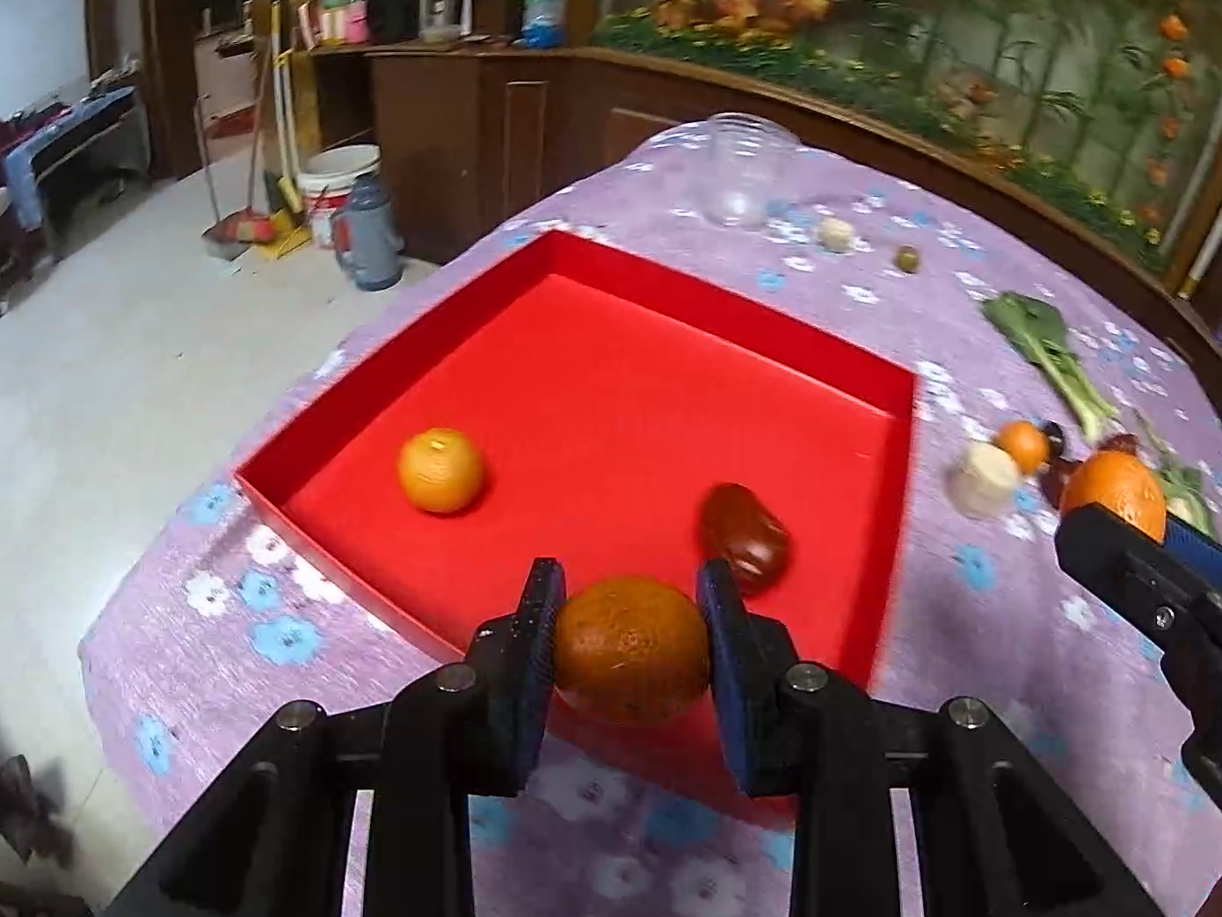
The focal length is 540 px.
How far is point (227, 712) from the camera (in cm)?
13.1
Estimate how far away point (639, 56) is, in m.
1.148
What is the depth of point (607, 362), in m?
0.283
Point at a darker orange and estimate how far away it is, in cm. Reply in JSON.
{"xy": [631, 650], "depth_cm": 9.4}
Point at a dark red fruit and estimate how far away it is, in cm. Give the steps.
Position in the image: (744, 535)
Opposite edges: (702, 500), (780, 577)
Size in the image = √((780 − 702)² + (577 − 500)²) = 110 px
True size ≈ 4.2 cm
Depth = focal length × true size / size in the image = 540 × 4.2 / 110 = 20.6 cm
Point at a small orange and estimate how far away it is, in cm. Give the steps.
Position in the image: (440, 469)
Opposite edges: (434, 427), (448, 516)
Size in the image = √((448 − 434)² + (516 − 427)²) = 90 px
True size ≈ 3.4 cm
Depth = focal length × true size / size in the image = 540 × 3.4 / 90 = 20.4 cm
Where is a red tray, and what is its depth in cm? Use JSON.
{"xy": [884, 474], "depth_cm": 24.9}
